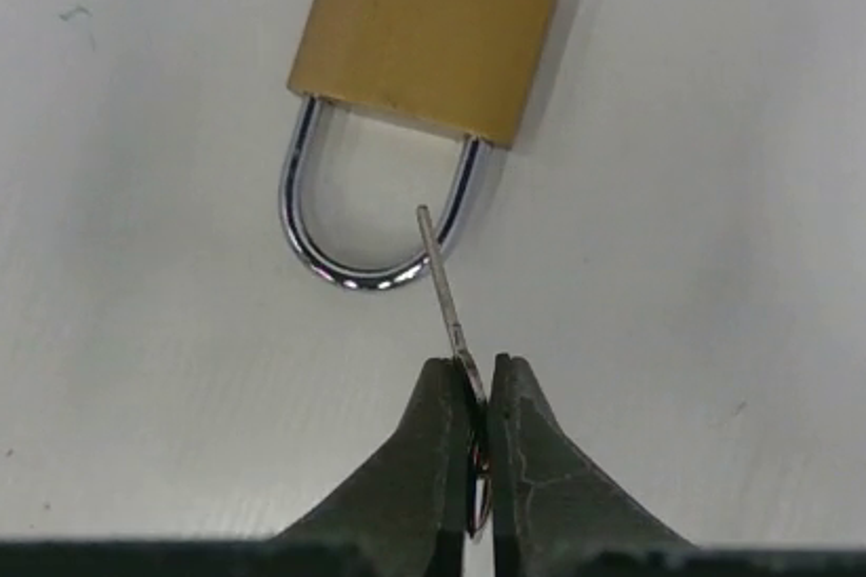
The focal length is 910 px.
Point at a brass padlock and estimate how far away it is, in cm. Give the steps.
Pixel: (433, 7)
Opposite edges: (289, 76), (501, 144)
Size in pixels = √((501 - 289)² + (144 - 76)²) = 223 px
True size ≈ 6.4 cm
Distance = focal length · true size / size in pixels = 910 · 6.4 / 223 = 26.1 cm
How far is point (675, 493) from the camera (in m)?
0.24
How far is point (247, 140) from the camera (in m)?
0.27
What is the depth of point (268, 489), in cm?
25.7
